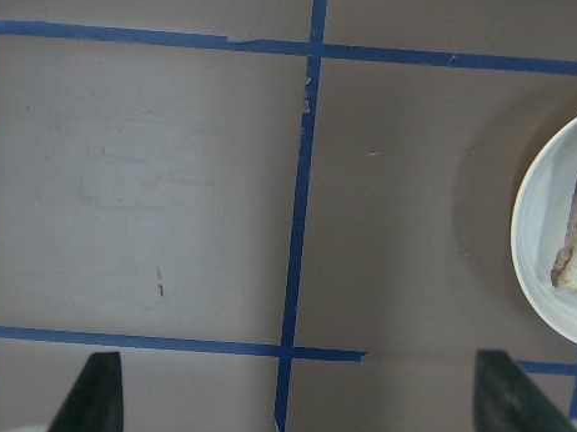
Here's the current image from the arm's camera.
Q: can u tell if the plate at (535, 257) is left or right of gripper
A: right
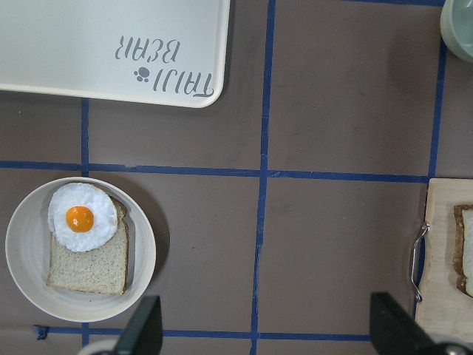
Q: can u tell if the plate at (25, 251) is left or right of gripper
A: left
